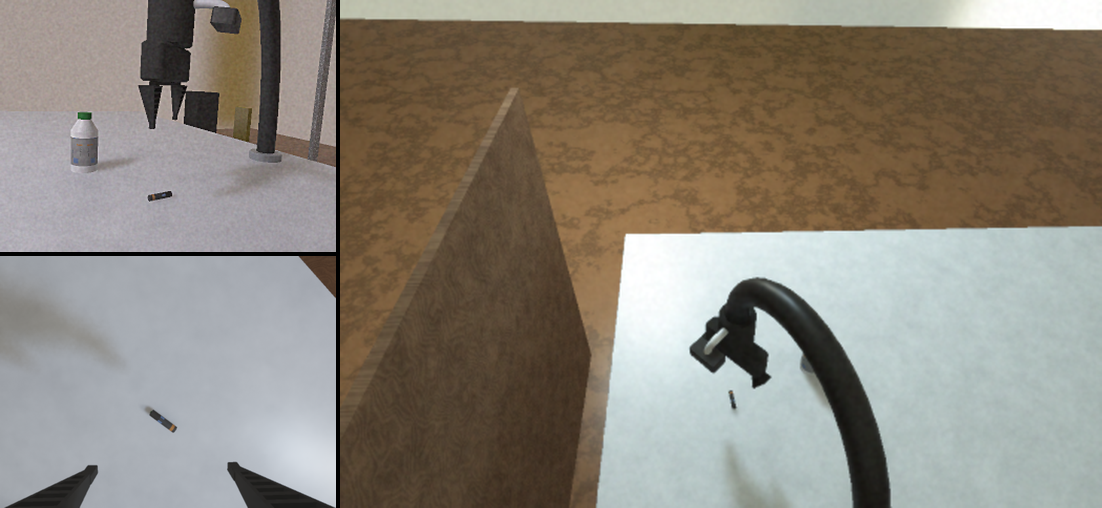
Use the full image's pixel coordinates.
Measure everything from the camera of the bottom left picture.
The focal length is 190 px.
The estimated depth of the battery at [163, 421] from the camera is 0.27 m.
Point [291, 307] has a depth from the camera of 0.27 m.
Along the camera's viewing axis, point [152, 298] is 0.26 m out.
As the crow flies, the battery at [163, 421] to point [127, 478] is 0.11 m.
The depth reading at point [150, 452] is 0.29 m.
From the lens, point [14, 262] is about 0.26 m away.
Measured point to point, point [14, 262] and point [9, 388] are 0.17 m apart.
